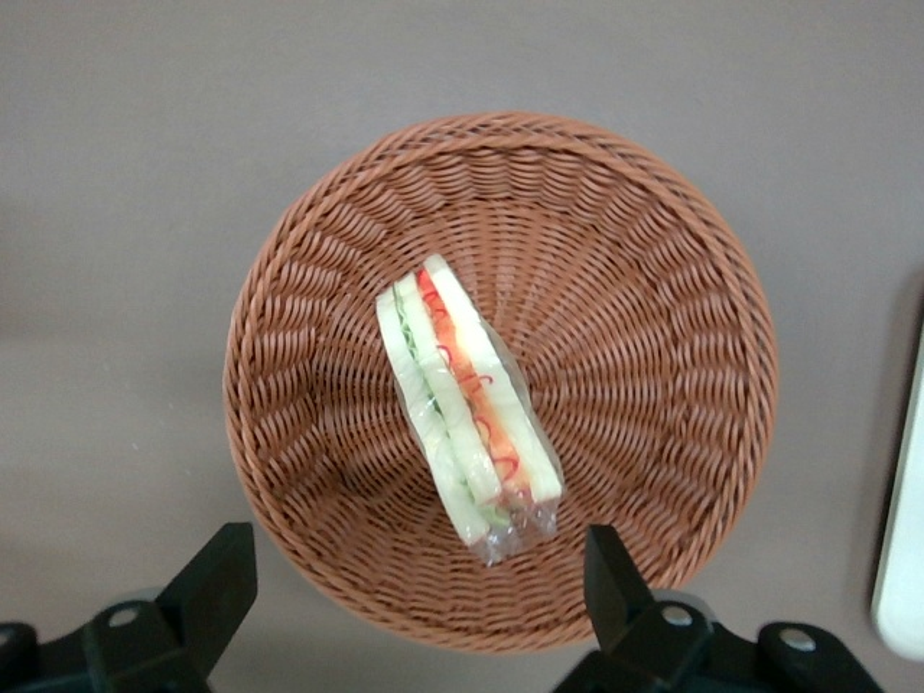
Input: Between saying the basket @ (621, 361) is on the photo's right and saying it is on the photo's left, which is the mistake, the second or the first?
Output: the second
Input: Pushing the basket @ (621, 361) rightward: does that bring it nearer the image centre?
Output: no
